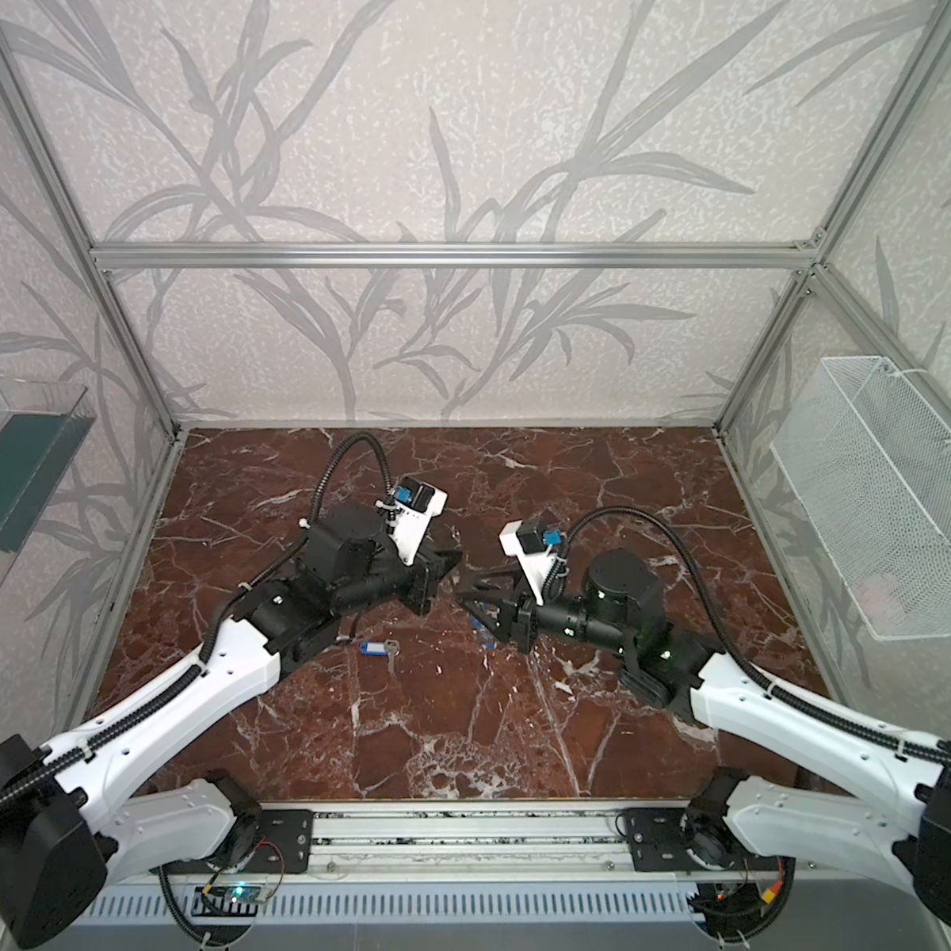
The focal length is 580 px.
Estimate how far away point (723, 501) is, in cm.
113.9
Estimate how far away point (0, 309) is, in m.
0.79
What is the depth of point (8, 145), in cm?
80.5
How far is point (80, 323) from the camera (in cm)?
98.4
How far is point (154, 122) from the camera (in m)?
0.83
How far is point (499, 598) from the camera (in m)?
0.66
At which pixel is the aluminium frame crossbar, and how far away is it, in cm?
(772, 257), 97.3 cm
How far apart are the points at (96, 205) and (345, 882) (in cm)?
103.5
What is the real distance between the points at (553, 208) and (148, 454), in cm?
91.6
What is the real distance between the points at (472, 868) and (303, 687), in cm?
33.6
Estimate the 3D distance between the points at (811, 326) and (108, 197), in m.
1.19
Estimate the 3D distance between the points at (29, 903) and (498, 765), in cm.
57.2
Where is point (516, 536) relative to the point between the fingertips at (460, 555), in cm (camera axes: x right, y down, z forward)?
5.6, -3.5, -9.7
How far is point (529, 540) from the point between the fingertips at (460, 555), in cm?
13.0
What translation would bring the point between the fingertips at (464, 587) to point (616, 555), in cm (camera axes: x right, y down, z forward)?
15.0, -5.7, -12.0
